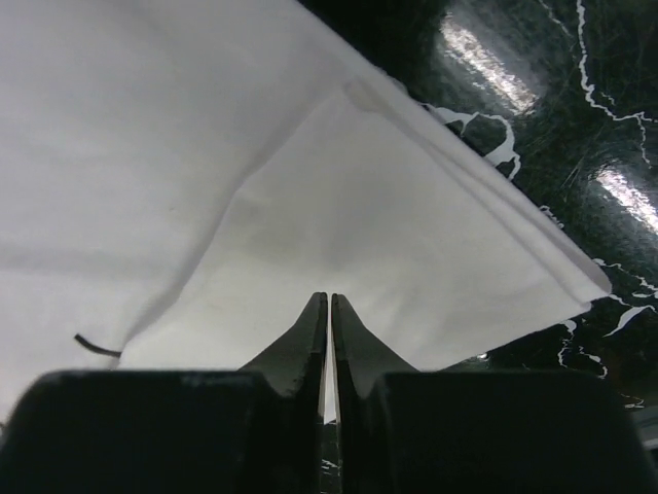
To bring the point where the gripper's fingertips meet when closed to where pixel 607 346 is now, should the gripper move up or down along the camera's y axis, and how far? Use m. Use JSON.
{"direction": "down", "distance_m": 0.025}

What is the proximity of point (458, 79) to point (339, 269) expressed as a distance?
83mm

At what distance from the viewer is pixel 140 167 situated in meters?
0.139

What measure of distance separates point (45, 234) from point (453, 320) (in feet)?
0.585

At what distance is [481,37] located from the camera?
0.337 feet

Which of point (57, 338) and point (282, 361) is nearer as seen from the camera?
point (282, 361)

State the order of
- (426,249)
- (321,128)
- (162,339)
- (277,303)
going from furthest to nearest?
(162,339) → (277,303) → (426,249) → (321,128)

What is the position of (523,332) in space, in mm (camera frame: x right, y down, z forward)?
(87, 37, 183)

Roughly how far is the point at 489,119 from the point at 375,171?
0.037m

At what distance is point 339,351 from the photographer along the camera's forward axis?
93 mm

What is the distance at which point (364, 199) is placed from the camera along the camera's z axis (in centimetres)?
14.0

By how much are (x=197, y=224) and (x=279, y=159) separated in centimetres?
4.6

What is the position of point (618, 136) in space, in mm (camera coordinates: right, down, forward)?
(84, -34, 117)

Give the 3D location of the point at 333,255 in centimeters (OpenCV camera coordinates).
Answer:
(0.0, 0.2, 16.0)

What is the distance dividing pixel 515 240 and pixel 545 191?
0.070 feet

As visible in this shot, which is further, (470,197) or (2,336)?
(2,336)

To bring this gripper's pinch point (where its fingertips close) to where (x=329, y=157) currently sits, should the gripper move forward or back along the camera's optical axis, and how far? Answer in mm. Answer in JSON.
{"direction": "back", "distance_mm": 19}

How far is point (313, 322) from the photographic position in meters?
0.112

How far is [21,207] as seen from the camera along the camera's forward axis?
15.6cm

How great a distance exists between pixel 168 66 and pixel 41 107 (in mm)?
48

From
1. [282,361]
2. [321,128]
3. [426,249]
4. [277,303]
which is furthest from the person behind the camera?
[277,303]

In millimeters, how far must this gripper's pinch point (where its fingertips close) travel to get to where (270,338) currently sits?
64

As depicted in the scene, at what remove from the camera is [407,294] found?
0.171m

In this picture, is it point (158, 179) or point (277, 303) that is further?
point (277, 303)

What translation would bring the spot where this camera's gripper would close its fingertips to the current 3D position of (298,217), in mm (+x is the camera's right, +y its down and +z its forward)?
(-11, -32, -1)

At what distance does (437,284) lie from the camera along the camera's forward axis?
0.166m

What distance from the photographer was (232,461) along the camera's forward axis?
30 mm
